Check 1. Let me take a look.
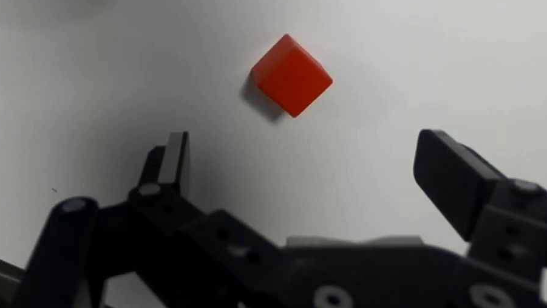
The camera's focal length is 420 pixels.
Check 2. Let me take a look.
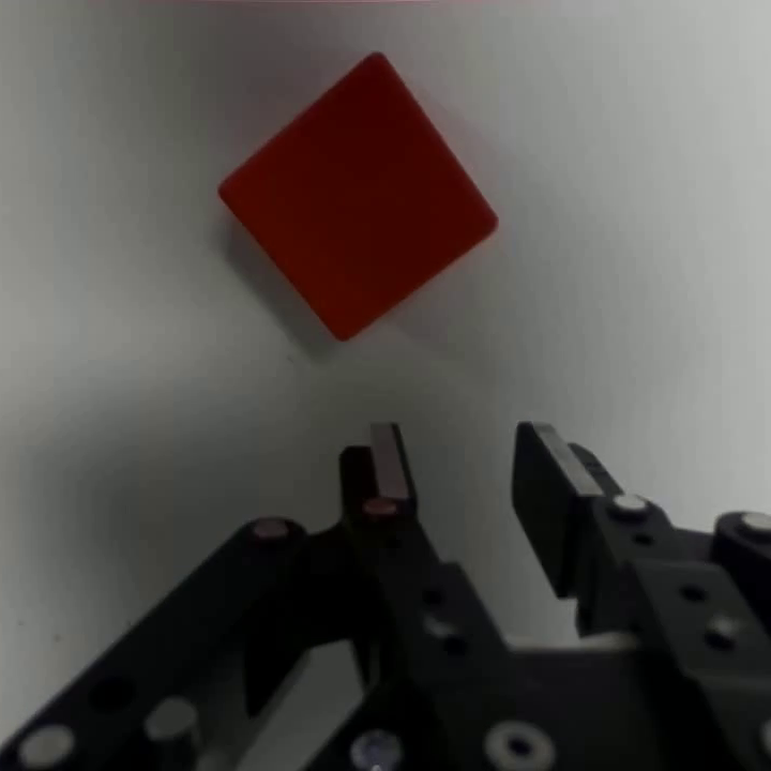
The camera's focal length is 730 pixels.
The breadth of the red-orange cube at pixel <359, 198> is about 50 mm.
